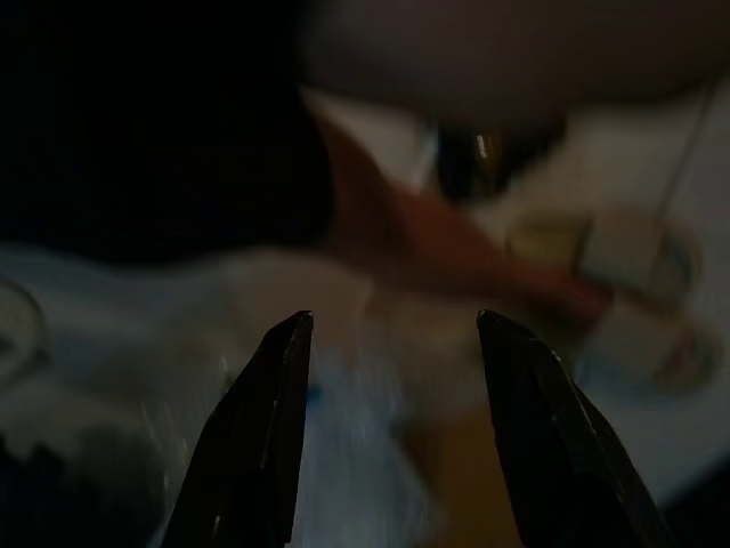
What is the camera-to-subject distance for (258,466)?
0.066 metres

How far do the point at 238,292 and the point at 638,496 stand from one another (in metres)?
0.851

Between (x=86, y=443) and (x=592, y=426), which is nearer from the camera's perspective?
(x=592, y=426)

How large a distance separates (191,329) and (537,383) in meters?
0.911

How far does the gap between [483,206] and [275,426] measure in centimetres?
81.6

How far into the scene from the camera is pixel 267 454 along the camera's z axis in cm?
6.8

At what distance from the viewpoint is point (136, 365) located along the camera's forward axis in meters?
0.899

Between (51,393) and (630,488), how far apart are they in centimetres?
102.6

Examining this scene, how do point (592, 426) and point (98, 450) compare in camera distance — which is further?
point (98, 450)

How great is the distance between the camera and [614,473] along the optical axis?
64mm

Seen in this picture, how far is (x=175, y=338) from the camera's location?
0.908m

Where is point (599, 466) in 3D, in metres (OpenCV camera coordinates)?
(0.034, 0.028, 0.065)

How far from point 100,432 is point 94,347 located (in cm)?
16.3

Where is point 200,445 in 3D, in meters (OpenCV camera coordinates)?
(-0.027, 0.028, 0.073)

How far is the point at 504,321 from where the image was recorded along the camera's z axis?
0.105 meters

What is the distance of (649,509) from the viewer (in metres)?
0.062

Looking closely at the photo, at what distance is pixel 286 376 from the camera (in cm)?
8.4

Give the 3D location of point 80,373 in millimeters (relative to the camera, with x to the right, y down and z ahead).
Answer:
(-554, 195, 870)

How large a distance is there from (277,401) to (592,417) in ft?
0.169

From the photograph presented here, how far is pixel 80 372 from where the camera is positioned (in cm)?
87.0

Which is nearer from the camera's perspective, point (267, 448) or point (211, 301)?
point (267, 448)
